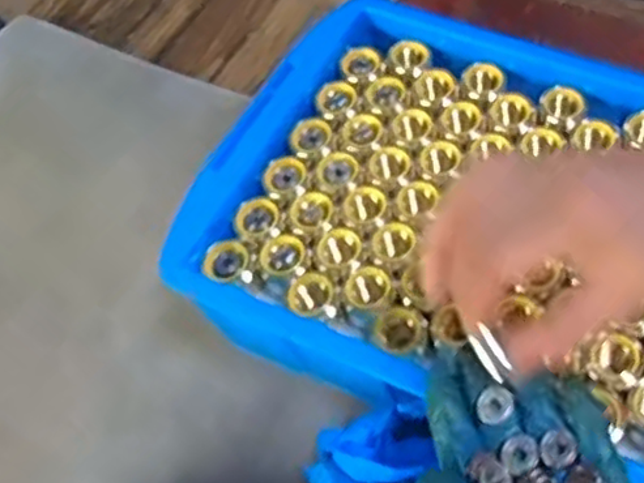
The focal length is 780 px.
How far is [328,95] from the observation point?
51.4 centimetres

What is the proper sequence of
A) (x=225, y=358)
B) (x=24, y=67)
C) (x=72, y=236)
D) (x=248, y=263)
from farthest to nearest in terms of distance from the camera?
(x=24, y=67) > (x=72, y=236) > (x=225, y=358) > (x=248, y=263)

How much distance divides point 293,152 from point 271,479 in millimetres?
198

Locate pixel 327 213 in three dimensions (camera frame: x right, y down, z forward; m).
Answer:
(0.004, -0.018, 0.481)

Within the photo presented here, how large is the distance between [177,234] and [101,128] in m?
0.23

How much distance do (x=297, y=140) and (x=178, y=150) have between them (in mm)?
161

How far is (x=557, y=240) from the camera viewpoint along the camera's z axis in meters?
0.28

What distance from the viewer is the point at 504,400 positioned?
33.4cm

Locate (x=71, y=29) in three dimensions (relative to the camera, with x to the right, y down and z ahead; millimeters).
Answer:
(-222, -194, 746)

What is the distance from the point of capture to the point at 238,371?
54.1 cm

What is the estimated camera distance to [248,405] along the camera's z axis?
0.53 metres

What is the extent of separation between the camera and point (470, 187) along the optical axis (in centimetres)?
30.1

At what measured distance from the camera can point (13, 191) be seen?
2.111ft

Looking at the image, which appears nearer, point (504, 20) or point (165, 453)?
point (165, 453)

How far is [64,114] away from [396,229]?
1.106ft

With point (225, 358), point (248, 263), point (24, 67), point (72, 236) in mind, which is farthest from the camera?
point (24, 67)

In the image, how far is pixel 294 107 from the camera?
0.52 meters

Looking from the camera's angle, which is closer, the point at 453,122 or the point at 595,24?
the point at 453,122

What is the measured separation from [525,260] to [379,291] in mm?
171

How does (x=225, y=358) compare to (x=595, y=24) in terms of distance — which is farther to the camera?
(x=595, y=24)

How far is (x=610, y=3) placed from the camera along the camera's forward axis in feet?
2.17

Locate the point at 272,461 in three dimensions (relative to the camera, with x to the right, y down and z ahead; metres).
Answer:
(-0.027, 0.132, 0.497)

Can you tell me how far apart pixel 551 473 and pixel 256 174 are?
0.873 feet
